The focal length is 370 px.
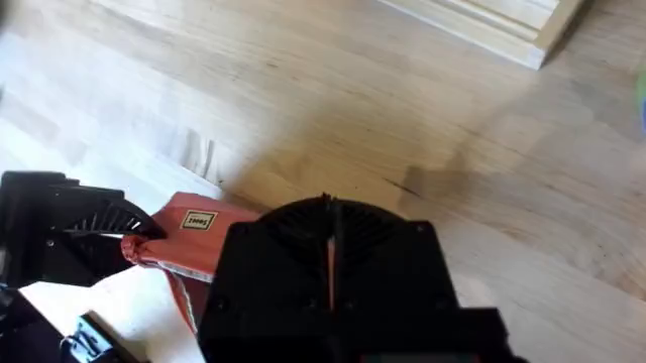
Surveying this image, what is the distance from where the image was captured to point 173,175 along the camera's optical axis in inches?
17.55

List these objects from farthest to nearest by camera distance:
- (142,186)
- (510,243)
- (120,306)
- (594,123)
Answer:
(120,306) → (142,186) → (510,243) → (594,123)

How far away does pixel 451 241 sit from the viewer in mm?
308

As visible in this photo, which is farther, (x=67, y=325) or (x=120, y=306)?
(x=67, y=325)

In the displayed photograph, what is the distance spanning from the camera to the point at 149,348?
1.623 feet

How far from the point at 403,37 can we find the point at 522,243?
192mm

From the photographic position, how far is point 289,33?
358mm

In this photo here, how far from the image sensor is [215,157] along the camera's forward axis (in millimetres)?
414

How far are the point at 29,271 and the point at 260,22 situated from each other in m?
0.309

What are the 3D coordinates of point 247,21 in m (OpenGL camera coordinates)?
(-0.082, 0.159, -0.378)

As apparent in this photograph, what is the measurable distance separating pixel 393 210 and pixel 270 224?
0.194 m

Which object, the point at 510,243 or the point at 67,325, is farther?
the point at 67,325

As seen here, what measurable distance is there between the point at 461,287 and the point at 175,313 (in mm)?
353

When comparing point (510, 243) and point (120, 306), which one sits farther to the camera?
point (120, 306)

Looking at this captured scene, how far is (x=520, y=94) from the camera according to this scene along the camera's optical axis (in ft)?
0.909

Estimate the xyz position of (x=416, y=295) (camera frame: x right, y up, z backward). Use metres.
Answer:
(0.028, -0.037, -0.115)

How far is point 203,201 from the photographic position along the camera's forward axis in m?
0.370

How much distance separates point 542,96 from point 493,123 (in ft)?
0.124

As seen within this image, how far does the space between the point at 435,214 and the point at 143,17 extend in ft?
1.334

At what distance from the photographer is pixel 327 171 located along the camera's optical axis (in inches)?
13.91

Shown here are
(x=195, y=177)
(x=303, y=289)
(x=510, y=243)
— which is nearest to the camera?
(x=303, y=289)

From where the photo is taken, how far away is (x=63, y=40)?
1.704 ft

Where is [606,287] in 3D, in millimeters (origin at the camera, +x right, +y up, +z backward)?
(199, -80, -263)
